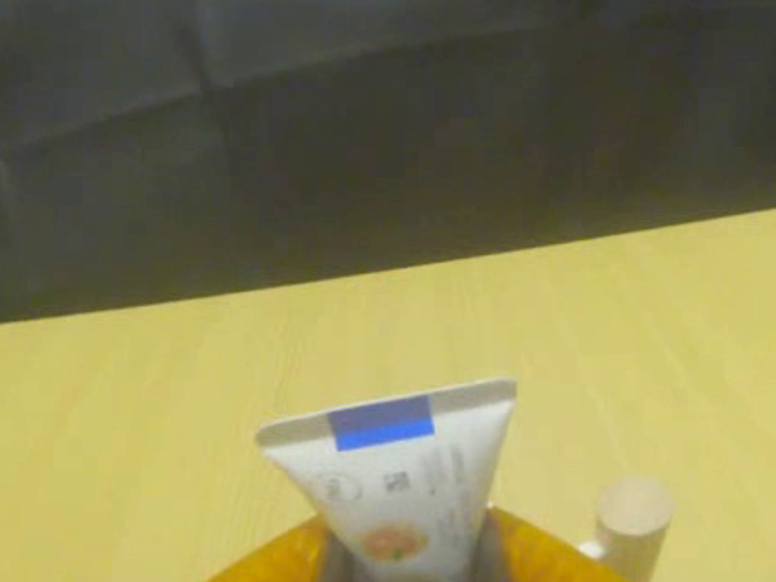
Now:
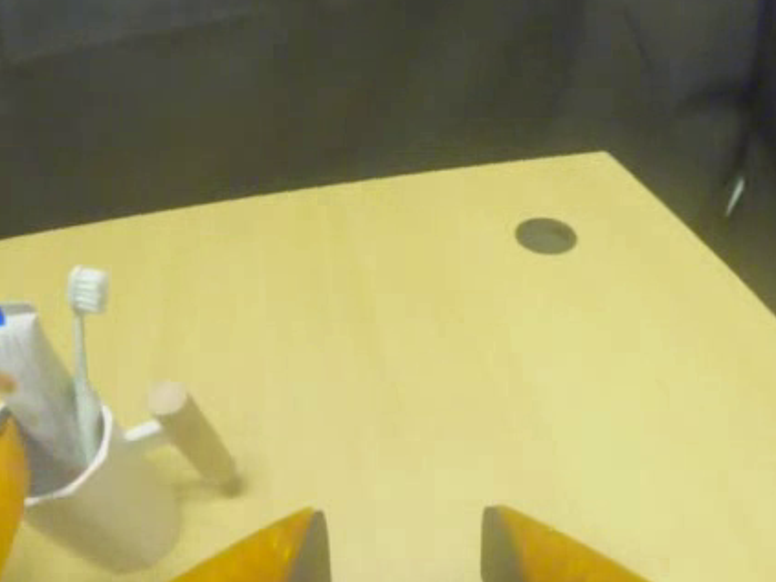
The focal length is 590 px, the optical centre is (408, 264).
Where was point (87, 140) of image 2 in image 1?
[312, 178]
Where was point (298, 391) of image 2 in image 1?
[676, 481]
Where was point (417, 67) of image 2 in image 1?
[692, 97]
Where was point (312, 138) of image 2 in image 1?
[581, 180]
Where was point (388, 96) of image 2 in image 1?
[662, 131]
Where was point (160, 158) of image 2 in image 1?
[403, 202]
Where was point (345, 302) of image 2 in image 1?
[695, 364]
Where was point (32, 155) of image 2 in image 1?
[240, 194]
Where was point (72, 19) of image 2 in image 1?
[295, 32]
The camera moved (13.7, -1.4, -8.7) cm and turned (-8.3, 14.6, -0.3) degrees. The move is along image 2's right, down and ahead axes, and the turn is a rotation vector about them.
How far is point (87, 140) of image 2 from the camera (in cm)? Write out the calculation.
Same point in image 1: (312, 178)
Lens distortion: too large to triangulate
Depth ≈ 59.1 cm
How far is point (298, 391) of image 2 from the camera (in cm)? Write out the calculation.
Same point in image 1: (676, 481)
Lens distortion: too large to triangulate
Depth ≈ 38.4 cm
